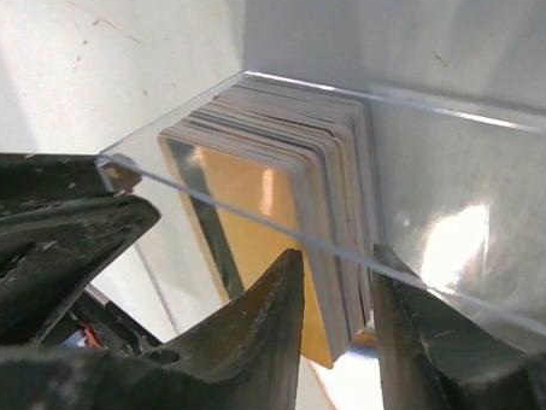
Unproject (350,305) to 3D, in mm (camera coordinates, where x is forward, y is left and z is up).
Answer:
(171, -26, -33)

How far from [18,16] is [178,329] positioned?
0.243 m

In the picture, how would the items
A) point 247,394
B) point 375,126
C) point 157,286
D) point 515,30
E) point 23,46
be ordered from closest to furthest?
point 247,394
point 515,30
point 375,126
point 23,46
point 157,286

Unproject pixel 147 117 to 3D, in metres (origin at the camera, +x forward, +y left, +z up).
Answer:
(0.257, 0.059, 0.042)

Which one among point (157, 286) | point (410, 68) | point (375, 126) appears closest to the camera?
point (410, 68)

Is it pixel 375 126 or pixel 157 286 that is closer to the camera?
pixel 375 126

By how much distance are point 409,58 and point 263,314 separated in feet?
0.285

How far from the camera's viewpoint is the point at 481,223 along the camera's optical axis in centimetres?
15.8

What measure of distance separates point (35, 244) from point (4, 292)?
1.7 cm

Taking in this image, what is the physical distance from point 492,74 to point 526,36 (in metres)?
0.013

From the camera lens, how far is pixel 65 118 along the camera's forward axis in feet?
1.047

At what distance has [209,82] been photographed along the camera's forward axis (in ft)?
0.688

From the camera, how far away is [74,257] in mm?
160

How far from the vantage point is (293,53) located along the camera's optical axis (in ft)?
0.558

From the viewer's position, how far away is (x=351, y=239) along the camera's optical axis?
16.2 cm

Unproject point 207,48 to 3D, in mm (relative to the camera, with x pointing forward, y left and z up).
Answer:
(198, 24, 59)

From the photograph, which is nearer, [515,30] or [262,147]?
[515,30]

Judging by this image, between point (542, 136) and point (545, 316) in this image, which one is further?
point (545, 316)

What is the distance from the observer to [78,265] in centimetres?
16.4

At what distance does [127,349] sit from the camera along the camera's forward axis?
509 mm

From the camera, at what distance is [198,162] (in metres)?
0.155

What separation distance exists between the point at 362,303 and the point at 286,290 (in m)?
0.072

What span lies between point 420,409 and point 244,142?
0.316 feet
